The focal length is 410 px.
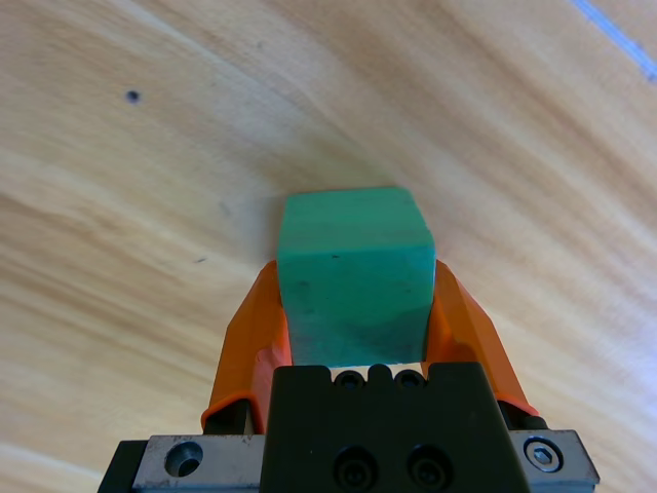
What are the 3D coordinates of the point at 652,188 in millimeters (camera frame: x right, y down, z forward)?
(110, -21, 135)

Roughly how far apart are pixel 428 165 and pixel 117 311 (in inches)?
5.16

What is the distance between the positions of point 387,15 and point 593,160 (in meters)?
0.081

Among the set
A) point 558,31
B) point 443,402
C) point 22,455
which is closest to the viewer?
point 443,402

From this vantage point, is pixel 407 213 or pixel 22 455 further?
pixel 22 455

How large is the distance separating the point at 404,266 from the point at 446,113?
0.177 feet

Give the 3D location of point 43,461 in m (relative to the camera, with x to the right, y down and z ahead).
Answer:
(-0.147, 0.110, 0.207)

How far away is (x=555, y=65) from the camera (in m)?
0.117

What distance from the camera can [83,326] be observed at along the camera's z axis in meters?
0.164

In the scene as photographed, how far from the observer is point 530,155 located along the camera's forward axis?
130 millimetres

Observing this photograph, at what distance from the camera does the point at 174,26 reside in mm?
112

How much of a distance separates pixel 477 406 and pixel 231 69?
108 mm

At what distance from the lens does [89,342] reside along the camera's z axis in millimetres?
168

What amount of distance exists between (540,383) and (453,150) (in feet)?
0.391

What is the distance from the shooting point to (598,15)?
111 millimetres

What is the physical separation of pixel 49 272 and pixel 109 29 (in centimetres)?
9.2

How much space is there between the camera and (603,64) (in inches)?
4.60

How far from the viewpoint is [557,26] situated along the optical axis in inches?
4.41

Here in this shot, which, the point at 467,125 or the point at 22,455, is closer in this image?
the point at 467,125

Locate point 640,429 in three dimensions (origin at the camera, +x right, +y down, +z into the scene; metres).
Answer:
(0.153, 0.088, 0.196)

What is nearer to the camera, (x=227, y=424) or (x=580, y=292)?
(x=227, y=424)

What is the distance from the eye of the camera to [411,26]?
0.368ft

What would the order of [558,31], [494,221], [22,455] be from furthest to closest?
[22,455], [494,221], [558,31]
